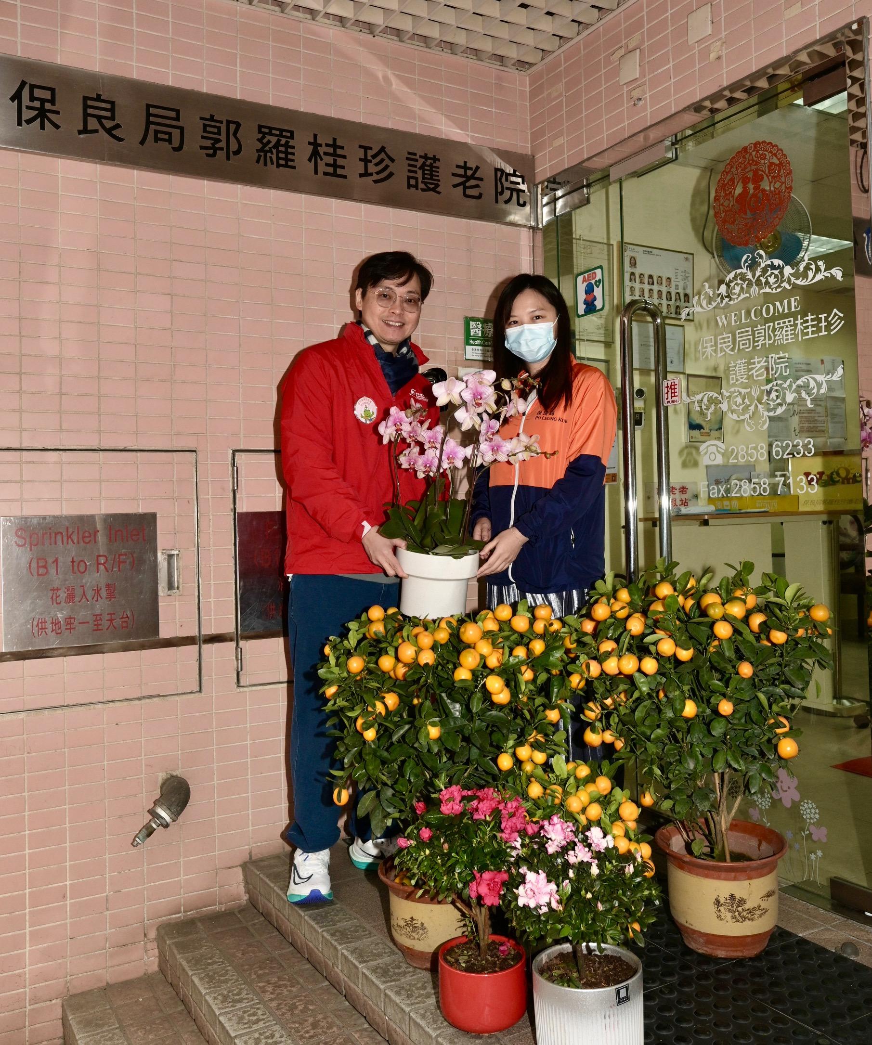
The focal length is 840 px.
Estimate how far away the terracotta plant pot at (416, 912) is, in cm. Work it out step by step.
Edges: (378, 868), (462, 933)
Physical size: about 22.9 cm
Size in pixels = sqrt((462 - 378)^2 + (933 - 868)^2) = 106 px
Distance = focal length * physical size / size in pixels = 840 * 22.9 / 106 = 181.5 cm
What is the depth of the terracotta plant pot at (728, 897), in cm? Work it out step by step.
Edges: (734, 820), (734, 958)
Physical size: about 29.9 cm
Size in pixels = 958 - 820 = 138 px
Distance = focal length * physical size / size in pixels = 840 * 29.9 / 138 = 182.0 cm
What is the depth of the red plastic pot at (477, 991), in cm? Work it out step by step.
Edges: (491, 934), (491, 1033)
Physical size: about 18.4 cm
Size in pixels = 1033 - 934 = 99 px
Distance = focal length * physical size / size in pixels = 840 * 18.4 / 99 = 156.1 cm
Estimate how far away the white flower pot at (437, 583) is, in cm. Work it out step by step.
Edges: (396, 557), (479, 557)
Physical size: about 18.9 cm
Size in pixels = 479 - 396 = 83 px
Distance = focal length * physical size / size in pixels = 840 * 18.9 / 83 = 191.3 cm
